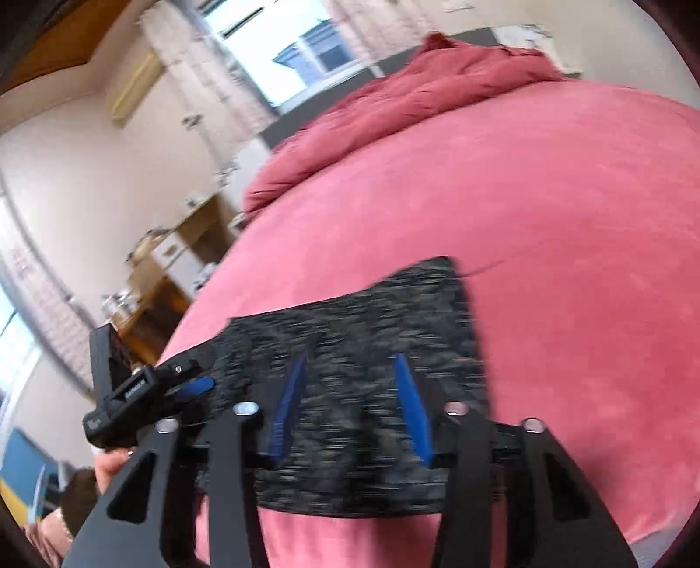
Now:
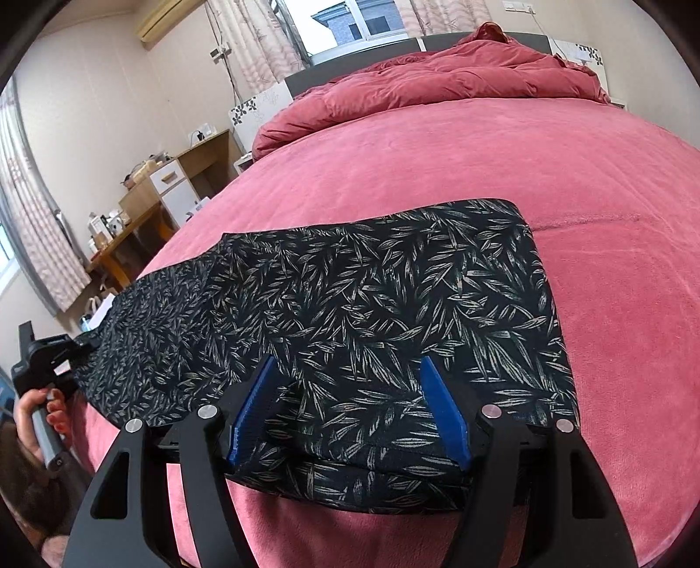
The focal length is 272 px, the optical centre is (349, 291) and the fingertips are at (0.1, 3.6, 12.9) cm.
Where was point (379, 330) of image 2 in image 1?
[351, 391]
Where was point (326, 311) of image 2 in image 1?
[313, 383]
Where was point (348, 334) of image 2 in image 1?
[329, 398]
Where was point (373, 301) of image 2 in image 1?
[345, 370]
